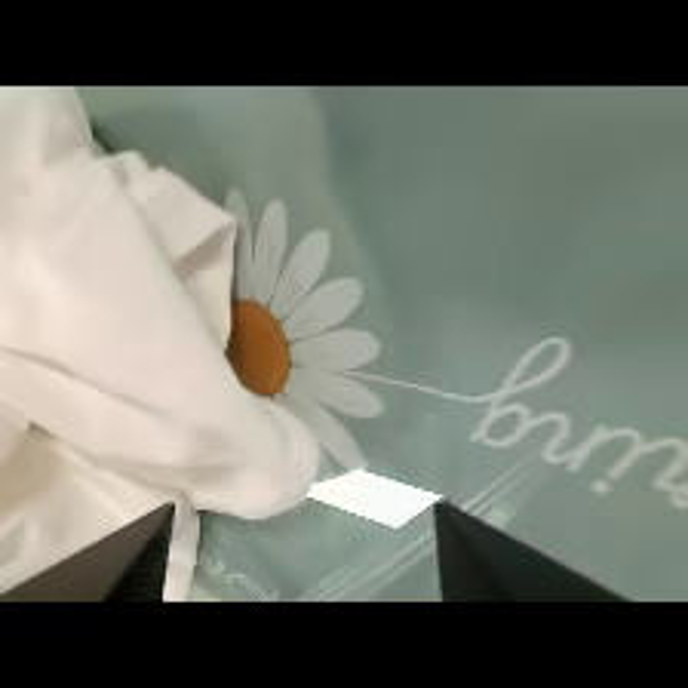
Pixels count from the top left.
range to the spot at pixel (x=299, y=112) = 228 mm
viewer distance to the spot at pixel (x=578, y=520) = 200 mm
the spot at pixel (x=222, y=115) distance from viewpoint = 254 mm
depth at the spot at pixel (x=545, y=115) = 173 mm
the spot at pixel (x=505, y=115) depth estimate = 180 mm
